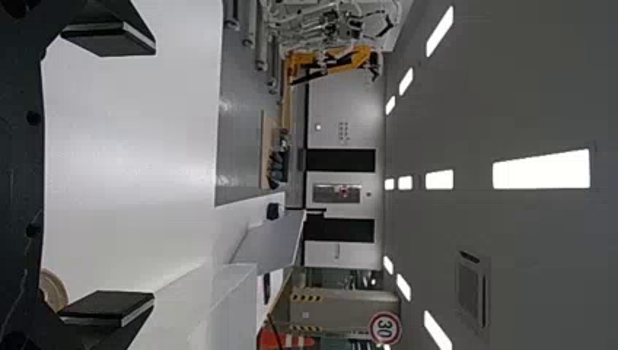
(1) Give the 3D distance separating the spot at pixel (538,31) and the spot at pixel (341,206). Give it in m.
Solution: 8.53 meters
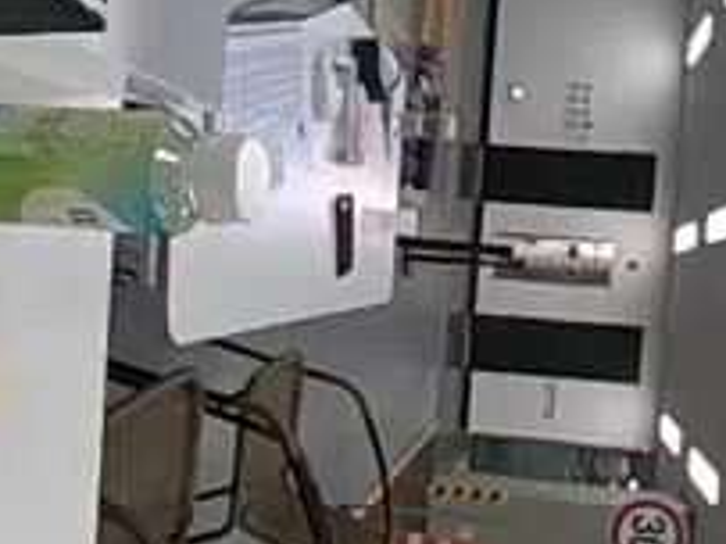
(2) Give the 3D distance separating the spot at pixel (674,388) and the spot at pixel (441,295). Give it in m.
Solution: 3.07 meters
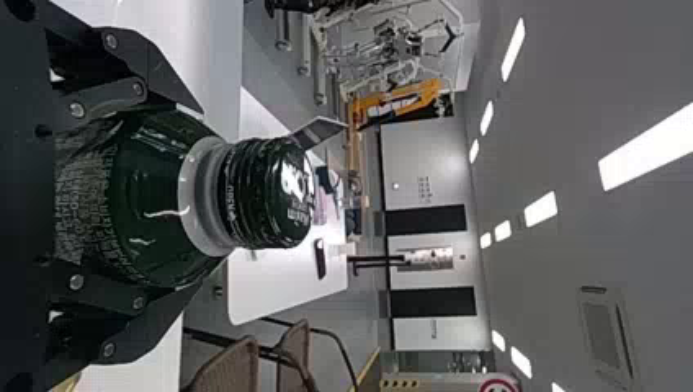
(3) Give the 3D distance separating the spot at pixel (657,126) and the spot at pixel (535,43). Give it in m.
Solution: 2.70 meters
